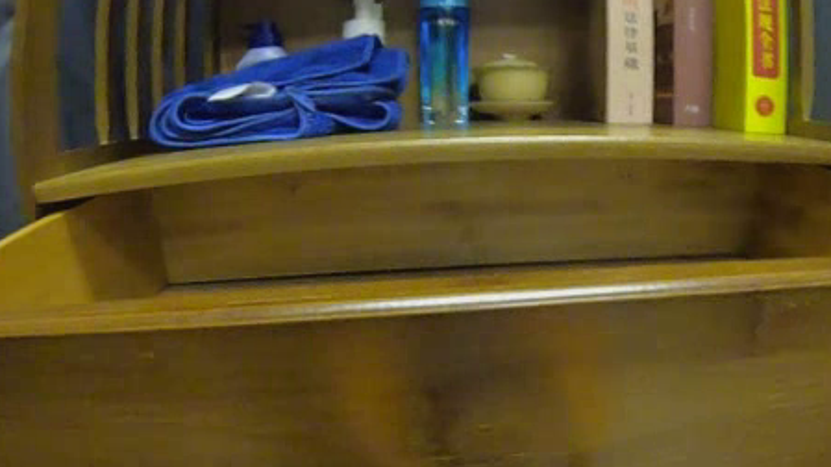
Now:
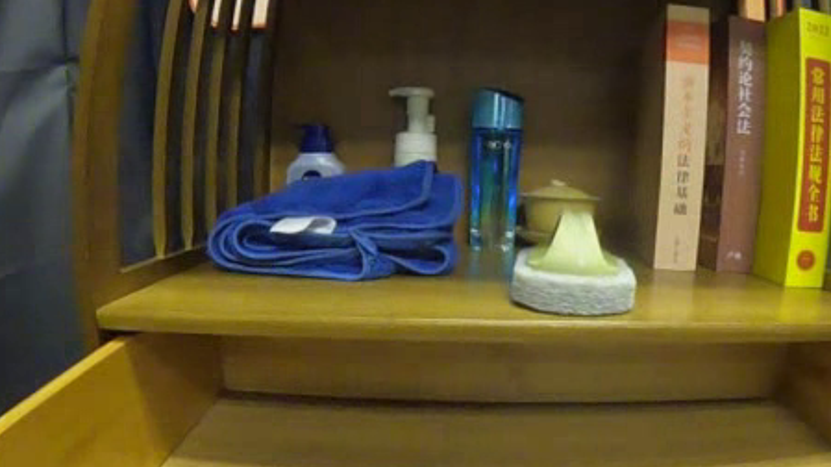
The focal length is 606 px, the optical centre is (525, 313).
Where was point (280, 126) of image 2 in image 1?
[228, 31]
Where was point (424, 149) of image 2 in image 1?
[371, 31]
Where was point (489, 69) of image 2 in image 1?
out of view
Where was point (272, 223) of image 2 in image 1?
[210, 94]
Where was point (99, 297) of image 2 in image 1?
[36, 177]
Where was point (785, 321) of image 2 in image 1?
[745, 142]
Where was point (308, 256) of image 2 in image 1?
[246, 122]
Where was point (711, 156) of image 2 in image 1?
[660, 16]
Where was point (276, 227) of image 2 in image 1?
[214, 96]
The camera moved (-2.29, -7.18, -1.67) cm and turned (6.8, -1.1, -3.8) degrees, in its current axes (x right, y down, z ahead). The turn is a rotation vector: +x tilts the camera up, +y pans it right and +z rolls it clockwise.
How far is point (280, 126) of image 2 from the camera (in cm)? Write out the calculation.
Match in image 1: (228, 31)
Lens distortion: too large to triangulate
Estimated depth ≈ 60.5 cm
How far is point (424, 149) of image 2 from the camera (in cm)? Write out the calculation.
Match in image 1: (371, 31)
Lens distortion: too large to triangulate
Estimated depth ≈ 59.9 cm
